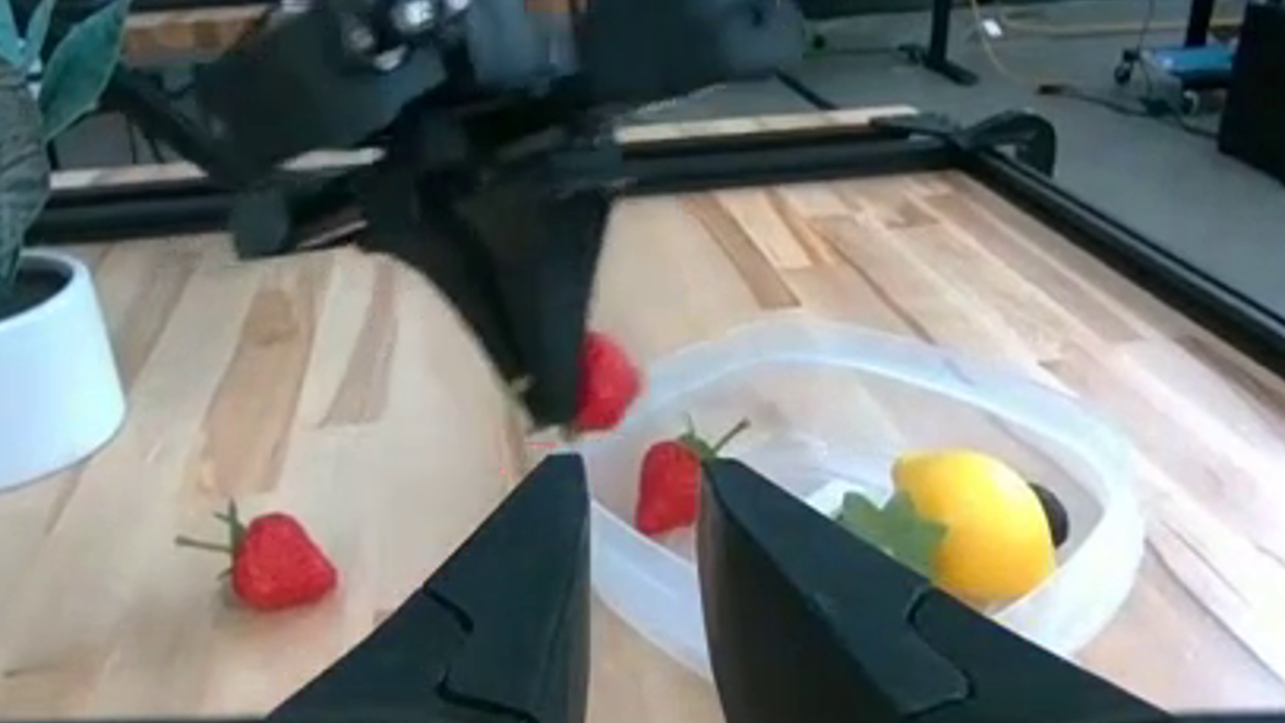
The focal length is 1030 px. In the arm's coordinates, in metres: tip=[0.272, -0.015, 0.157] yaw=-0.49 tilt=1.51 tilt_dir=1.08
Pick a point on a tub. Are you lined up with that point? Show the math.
Tub: pixel (1090, 588)
Where the gripper would land, going straight down: below the image
Gap right in the image ~ 0.129 m
Gap up in the image ~ 0.139 m
Image right, in the arm's axes = (cos(yaw), sin(yaw)) = (cos(-0.49), sin(-0.49)) = (0.882, -0.471)
Image up, in the arm's axes = (-sin(yaw), cos(yaw)) = (0.471, 0.882)
Move = gap right * image right + gap up * image up = 0.129 * (0.882, -0.471) + 0.139 * (0.471, 0.882) = (0.179, 0.062) m
New position = tip + move = (0.272, -0.015) + (0.179, 0.062) = (0.451, 0.047) m
Length of the move = sqrt(0.179**2 + 0.062**2) = 0.189 m
Lined up (within 0.02 m)? 0.189 >= 0.02, so no
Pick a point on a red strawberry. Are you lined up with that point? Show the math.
Red strawberry: pixel (601, 380)
Where the gripper would land, going straight down: below the image
Gap right in the image ~ -0.006 m
Gap up in the image ~ 0.193 m
Image right, in the arm's axes = (cos(yaw), sin(yaw)) = (cos(-0.49), sin(-0.49)) = (0.882, -0.471)
Image up, in the arm's axes = (-sin(yaw), cos(yaw)) = (0.471, 0.882)
Move = gap right * image right + gap up * image up = -0.006 * (0.882, -0.471) + 0.193 * (0.471, 0.882) = (0.086, 0.173) m
New position = tip + move = (0.272, -0.015) + (0.086, 0.173) = (0.358, 0.158) m
Length of the move = sqrt(0.086**2 + 0.173**2) = 0.193 m
Lined up (within 0.02 m)? 0.193 >= 0.02, so no
